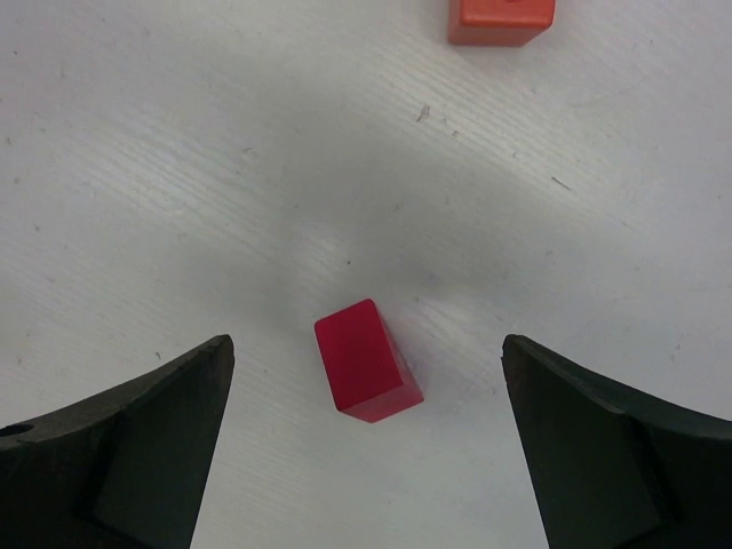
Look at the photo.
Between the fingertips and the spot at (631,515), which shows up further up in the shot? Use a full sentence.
The fingertips are further up in the shot.
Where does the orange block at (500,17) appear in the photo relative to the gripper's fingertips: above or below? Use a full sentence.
In the photo, the orange block at (500,17) is above the gripper's fingertips.
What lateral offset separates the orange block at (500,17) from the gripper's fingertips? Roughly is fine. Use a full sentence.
Lining my fingers up with the orange block at (500,17) takes a sideways move of 4 centimetres right.
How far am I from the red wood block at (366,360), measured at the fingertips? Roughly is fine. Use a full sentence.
The gap between the jaw tips and the red wood block at (366,360) is about 4 centimetres.
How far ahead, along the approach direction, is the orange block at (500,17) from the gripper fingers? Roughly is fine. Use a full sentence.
In the gripper's forward direction, the gap from the tips to the orange block at (500,17) measures 7 centimetres.
